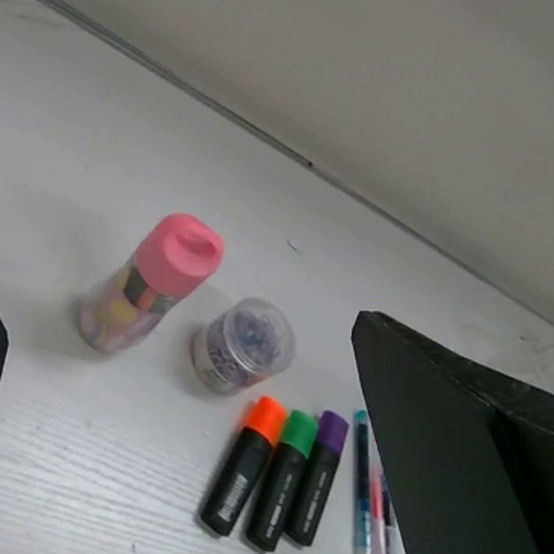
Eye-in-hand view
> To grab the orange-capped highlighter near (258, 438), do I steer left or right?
Right
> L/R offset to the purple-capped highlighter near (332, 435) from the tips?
Right 110 mm
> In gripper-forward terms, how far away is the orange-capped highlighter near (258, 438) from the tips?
84 mm
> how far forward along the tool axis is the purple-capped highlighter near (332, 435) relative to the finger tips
102 mm
